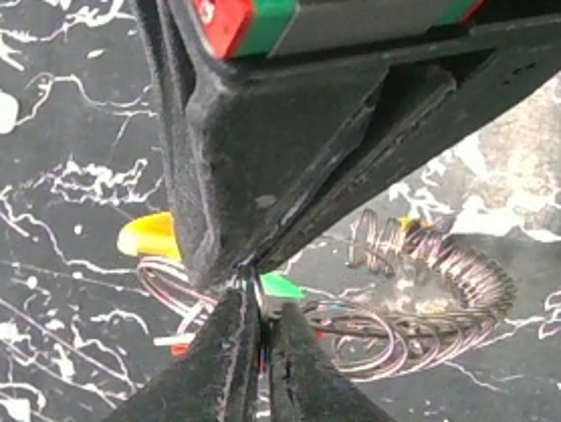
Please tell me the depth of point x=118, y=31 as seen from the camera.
44.5 centimetres

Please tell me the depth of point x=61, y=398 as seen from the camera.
46.7 centimetres

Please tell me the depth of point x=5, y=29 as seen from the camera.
48.3 centimetres

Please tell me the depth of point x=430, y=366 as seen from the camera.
36.9 centimetres

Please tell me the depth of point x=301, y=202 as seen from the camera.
13.0 centimetres

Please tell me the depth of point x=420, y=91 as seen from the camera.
10.6 centimetres

